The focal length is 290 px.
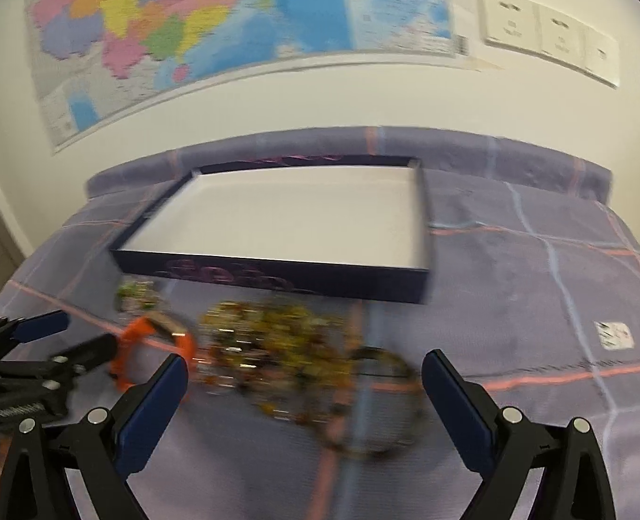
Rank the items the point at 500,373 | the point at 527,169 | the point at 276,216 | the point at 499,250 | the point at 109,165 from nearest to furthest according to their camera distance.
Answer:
the point at 500,373, the point at 499,250, the point at 276,216, the point at 527,169, the point at 109,165

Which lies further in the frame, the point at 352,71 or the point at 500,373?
the point at 352,71

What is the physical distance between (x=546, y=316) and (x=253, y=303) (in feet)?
0.715

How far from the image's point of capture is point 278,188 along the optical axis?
338 mm

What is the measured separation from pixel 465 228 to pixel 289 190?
199 millimetres

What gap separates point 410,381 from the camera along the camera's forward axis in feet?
0.477

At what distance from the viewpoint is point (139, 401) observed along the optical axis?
0.067m

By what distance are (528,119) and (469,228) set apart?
0.253m

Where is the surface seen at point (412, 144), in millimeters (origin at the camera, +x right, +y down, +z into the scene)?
(127, -158, 360)

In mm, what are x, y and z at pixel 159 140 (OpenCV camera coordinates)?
(-298, -232, 451)

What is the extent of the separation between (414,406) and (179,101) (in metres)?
0.525

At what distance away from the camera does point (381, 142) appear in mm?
368

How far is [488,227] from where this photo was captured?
237mm

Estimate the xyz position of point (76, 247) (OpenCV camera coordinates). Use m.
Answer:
(-0.360, -0.025, 0.318)

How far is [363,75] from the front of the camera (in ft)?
1.097

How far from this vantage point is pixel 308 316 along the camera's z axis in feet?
0.580

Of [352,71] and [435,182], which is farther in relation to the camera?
[352,71]

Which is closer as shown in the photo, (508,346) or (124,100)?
(508,346)

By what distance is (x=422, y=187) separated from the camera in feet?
0.836

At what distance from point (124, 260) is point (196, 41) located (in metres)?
0.354

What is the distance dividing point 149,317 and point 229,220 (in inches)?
5.90

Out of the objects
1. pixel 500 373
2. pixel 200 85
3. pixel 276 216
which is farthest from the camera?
pixel 200 85

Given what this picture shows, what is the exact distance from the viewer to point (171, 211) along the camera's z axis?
324 millimetres
